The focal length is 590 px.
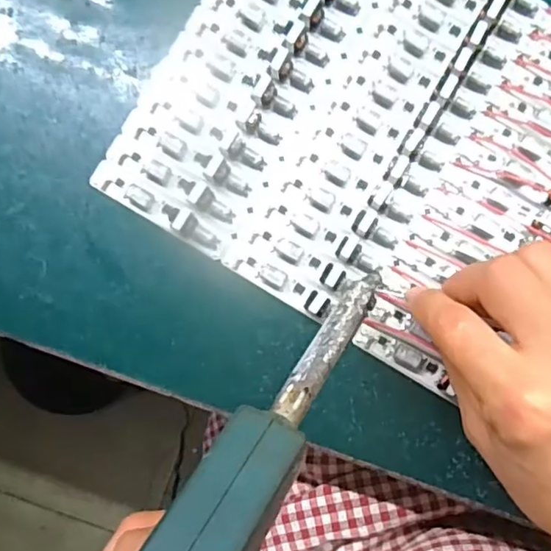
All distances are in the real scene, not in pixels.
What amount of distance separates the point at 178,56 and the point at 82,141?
0.208 feet

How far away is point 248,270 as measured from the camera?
0.293 metres

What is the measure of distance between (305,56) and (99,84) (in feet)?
0.337

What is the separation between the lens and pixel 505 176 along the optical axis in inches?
11.26

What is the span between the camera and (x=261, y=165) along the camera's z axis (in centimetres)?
29.6

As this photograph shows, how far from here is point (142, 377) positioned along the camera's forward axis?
293 millimetres

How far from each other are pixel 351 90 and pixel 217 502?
21.1 cm

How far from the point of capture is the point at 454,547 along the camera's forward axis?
315 millimetres

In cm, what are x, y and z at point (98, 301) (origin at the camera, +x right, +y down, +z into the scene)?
(-8.7, 1.5, 29.7)

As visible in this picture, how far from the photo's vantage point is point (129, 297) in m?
0.295

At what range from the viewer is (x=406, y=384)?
283mm

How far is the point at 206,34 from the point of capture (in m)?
0.306

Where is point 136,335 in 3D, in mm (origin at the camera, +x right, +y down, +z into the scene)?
(-68, 31, 294)

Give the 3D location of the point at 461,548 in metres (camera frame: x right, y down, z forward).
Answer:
(0.106, 0.156, 0.315)

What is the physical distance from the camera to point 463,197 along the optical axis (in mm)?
290
